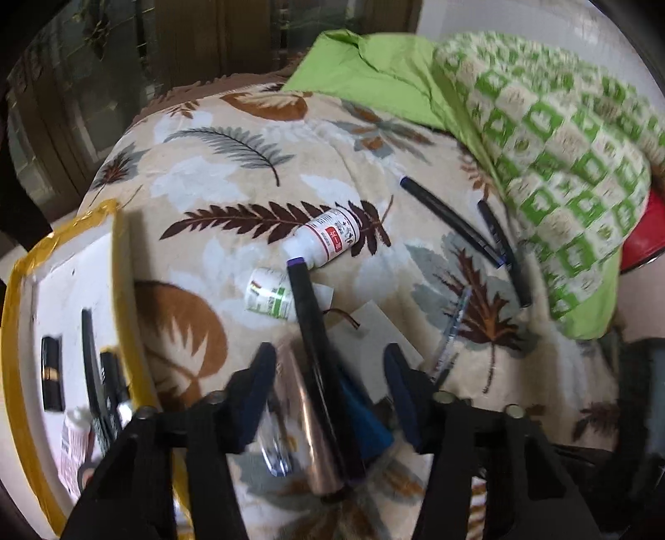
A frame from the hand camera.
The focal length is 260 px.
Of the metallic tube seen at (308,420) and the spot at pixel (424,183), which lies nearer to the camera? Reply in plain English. Weighing the metallic tube seen at (308,420) against the spot at pixel (424,183) for camera distance, the nearer is the metallic tube seen at (308,420).
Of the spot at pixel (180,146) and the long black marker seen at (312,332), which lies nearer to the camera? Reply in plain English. Weighing the spot at pixel (180,146) against the long black marker seen at (312,332) for camera distance, the nearer is the long black marker seen at (312,332).
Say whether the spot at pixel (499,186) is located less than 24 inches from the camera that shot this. Yes.
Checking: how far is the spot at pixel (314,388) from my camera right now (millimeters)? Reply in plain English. From the lens, the spot at pixel (314,388) is about 137 millimeters away.
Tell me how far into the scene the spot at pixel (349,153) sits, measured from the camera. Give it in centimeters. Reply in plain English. In camera coordinates, the spot at pixel (349,153) has a depth of 27.2 centimeters.
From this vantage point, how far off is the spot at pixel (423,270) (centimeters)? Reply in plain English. The range from the camera to the spot at pixel (423,270) is 21.4 centimeters.
